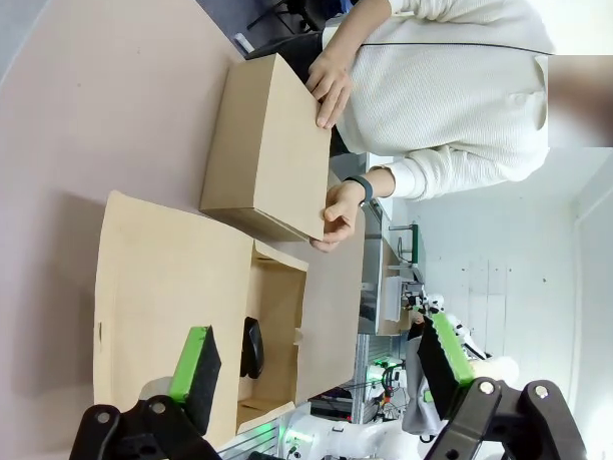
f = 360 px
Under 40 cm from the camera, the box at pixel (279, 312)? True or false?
False.
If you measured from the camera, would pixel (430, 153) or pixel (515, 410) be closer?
pixel (515, 410)
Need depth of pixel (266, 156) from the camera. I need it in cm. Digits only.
45.8
